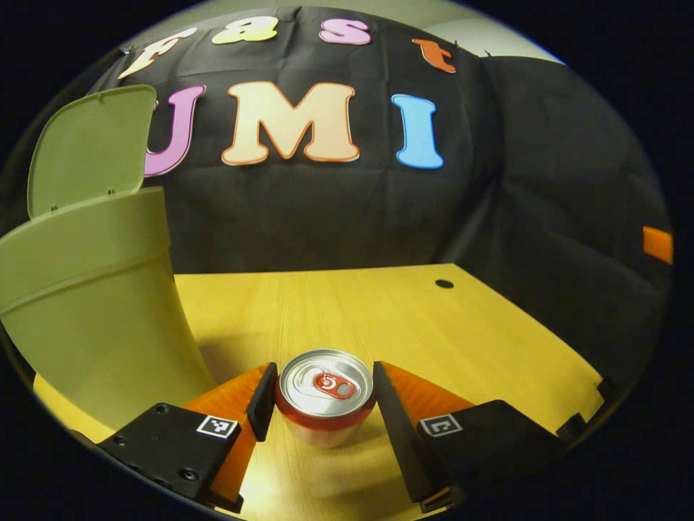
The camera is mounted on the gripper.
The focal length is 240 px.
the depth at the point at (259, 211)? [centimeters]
55.9 centimeters
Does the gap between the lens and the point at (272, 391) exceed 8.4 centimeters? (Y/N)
Y
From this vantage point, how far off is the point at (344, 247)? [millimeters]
664 millimeters
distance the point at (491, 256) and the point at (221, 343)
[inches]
34.7 inches
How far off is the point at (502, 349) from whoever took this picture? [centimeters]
34.0 centimeters
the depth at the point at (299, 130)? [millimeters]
488 millimeters
